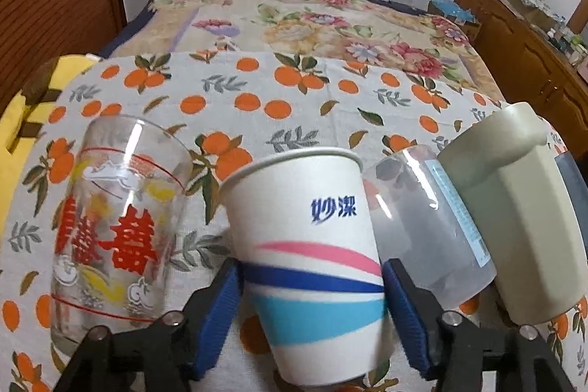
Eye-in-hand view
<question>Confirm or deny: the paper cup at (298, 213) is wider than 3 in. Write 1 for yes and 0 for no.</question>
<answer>0</answer>
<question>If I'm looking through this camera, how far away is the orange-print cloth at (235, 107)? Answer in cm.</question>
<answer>That's 19.6 cm.</answer>
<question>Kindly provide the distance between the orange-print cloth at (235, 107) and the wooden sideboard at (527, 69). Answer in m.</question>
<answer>It's about 1.682 m.</answer>
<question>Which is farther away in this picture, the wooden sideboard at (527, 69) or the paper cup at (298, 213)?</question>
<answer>The farther one is the wooden sideboard.</answer>
